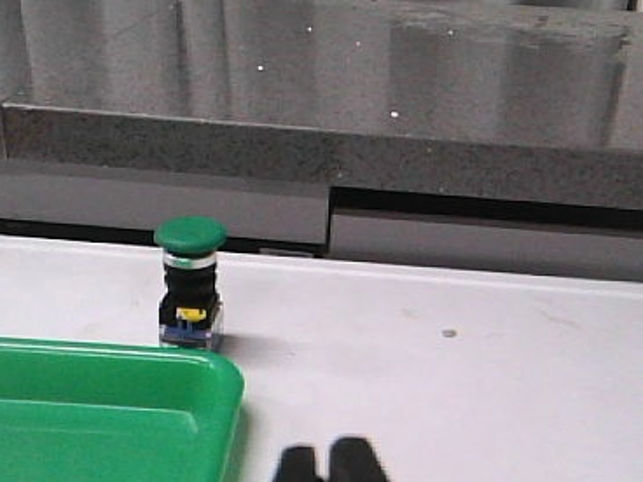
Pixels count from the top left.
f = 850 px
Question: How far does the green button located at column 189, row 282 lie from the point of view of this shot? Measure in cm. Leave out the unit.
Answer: 45.7

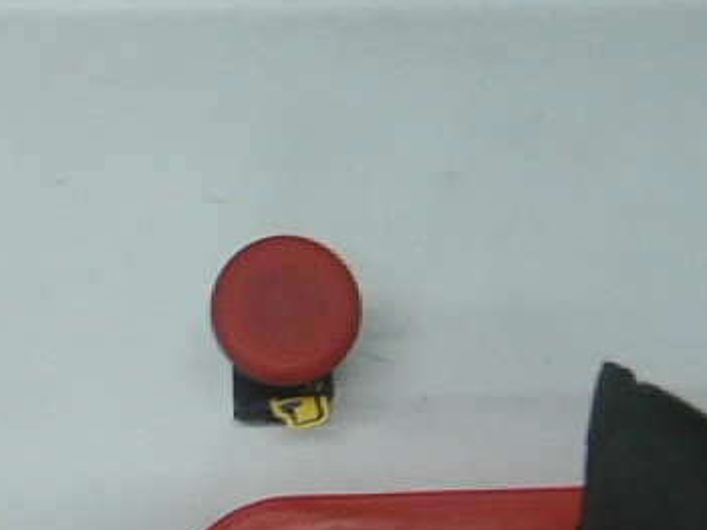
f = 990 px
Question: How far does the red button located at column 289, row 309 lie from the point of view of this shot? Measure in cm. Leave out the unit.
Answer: 23.5

